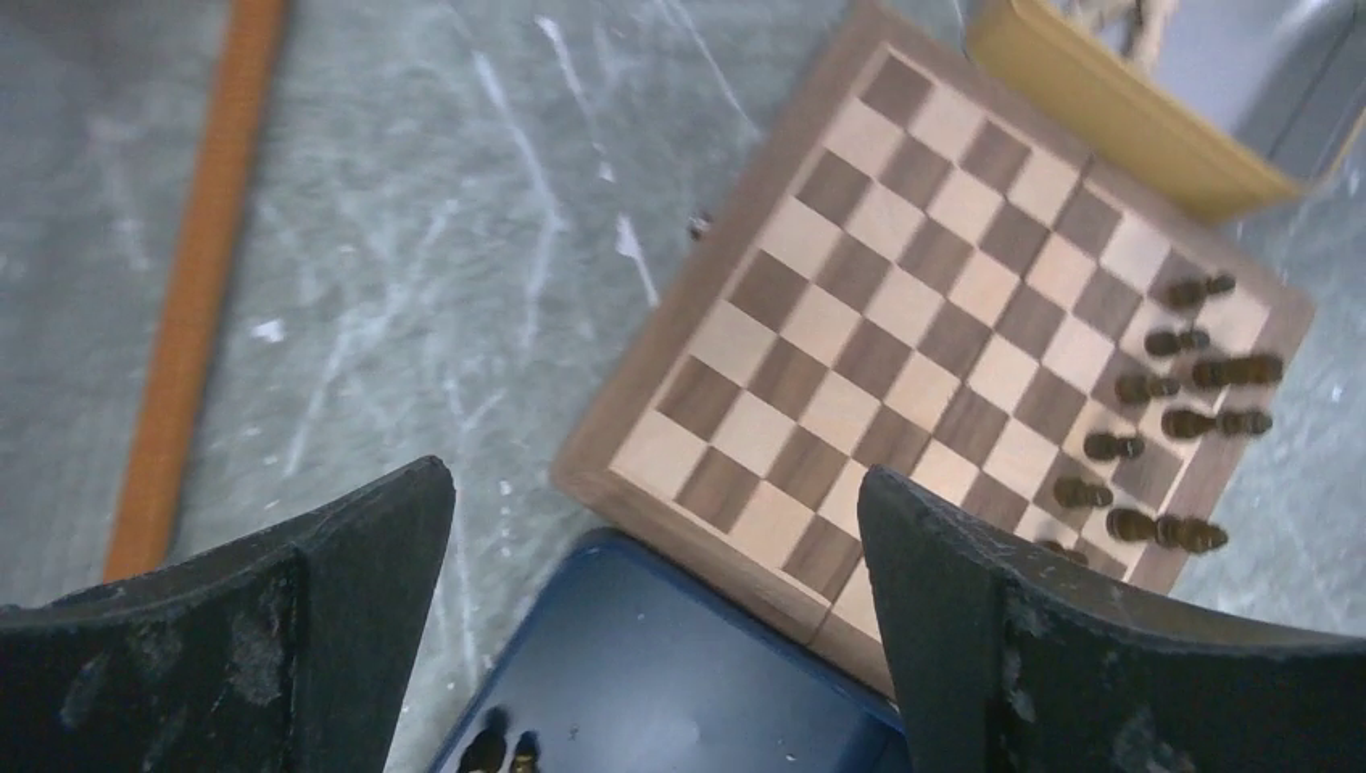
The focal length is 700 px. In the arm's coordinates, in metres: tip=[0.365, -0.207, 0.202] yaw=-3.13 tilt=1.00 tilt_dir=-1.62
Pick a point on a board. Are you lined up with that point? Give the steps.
Board: pixel (902, 321)
Where the gripper would land if lowered straight down: (632, 470)
Gap right in the picture ≈ 0.129 m
Gap up in the picture ≈ 0.074 m
Picture right, in the arm's axes = (cos(yaw), sin(yaw)) = (cos(-3.13), sin(-3.13)) = (-1.000, -0.012)
Picture up, in the arm's axes = (-sin(yaw), cos(yaw)) = (0.012, -1.000)
Move = gap right × picture right + gap up × picture up = 0.129 × (-1.000, -0.012) + 0.074 × (0.012, -1.000) = (-0.128, -0.076) m
Target = tip + move = (0.365, -0.207) + (-0.128, -0.076) = (0.237, -0.283) m
Distance to move = √((-0.128)² + (-0.076)²) = 0.149 m
Lined up (within 0.02 m)? 0.149 ≥ 0.02, so no
